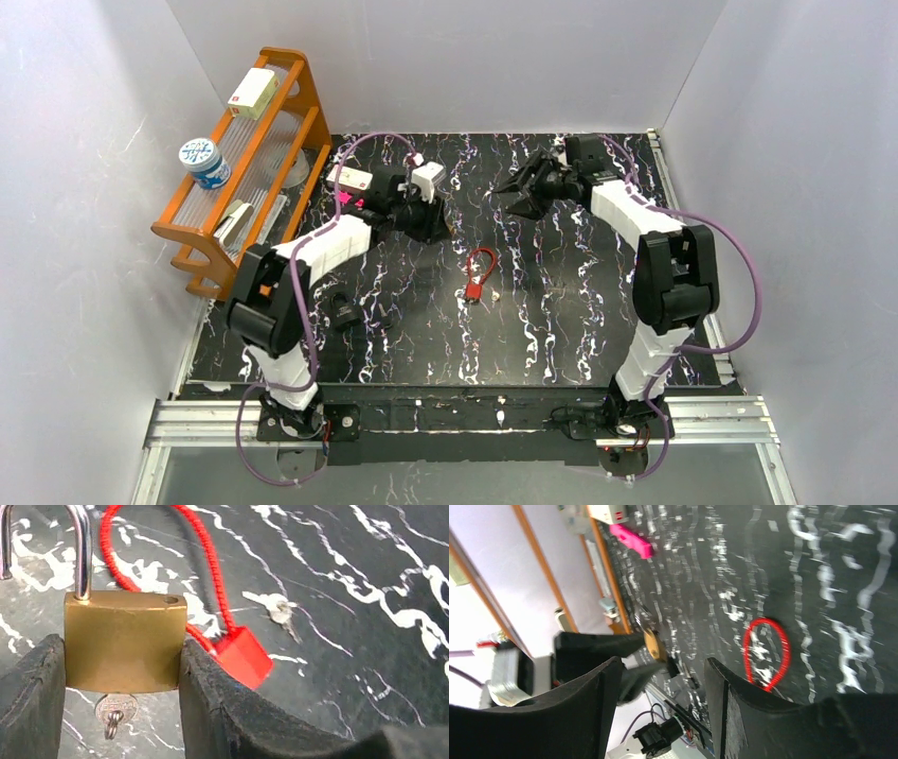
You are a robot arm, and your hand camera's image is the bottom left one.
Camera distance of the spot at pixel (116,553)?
about 25.9cm
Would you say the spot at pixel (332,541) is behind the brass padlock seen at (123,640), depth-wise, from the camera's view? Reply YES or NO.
YES
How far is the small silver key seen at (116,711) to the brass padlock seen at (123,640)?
about 3.0cm
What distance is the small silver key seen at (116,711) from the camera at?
about 14.9cm
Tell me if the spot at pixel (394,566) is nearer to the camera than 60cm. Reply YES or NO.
YES
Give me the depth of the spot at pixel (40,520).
about 23.7cm
